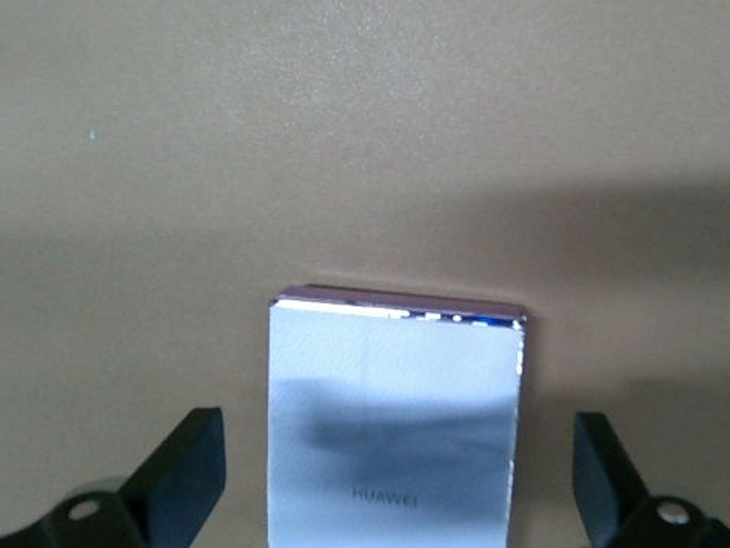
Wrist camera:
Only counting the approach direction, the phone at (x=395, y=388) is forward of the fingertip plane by 0.005 m.
